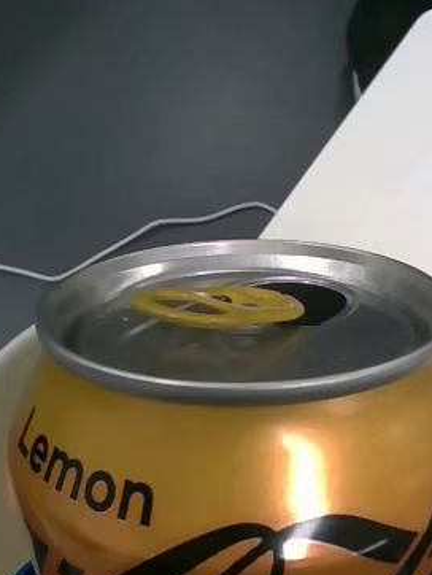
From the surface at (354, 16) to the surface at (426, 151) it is 1.02 m.
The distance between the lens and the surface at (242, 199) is 1.38 m.
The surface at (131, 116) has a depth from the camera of 1.46 m.
